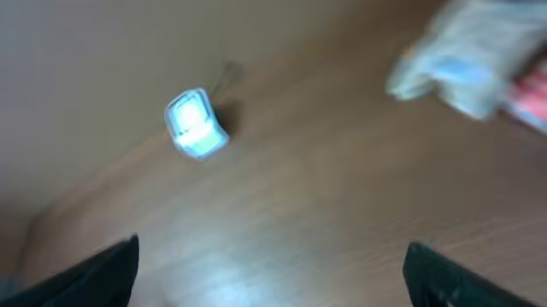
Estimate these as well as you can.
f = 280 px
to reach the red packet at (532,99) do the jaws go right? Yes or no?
Yes
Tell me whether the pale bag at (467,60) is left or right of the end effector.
That's right.
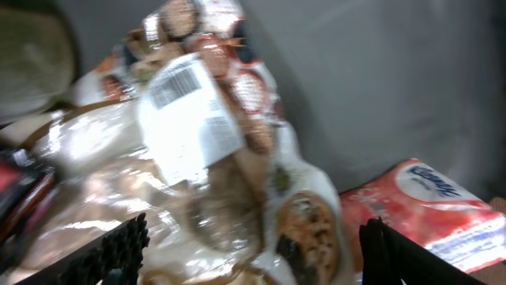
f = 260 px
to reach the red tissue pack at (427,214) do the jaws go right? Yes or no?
Yes
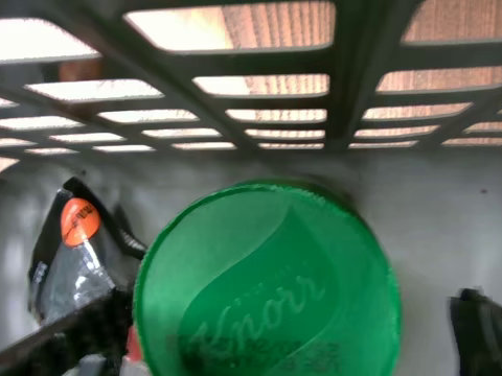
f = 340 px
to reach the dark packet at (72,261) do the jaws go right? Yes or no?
No
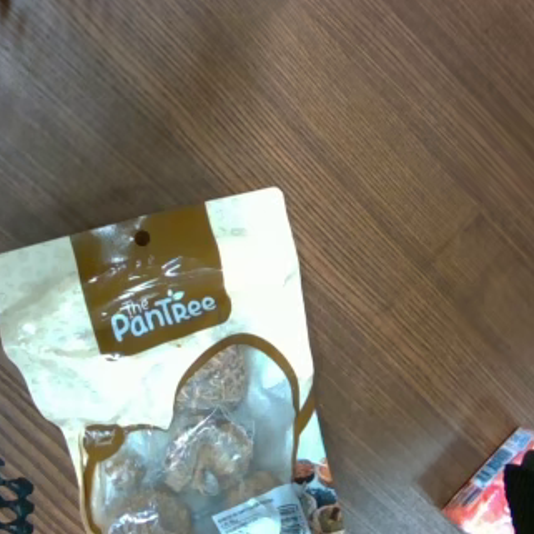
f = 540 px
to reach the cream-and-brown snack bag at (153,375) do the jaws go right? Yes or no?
No
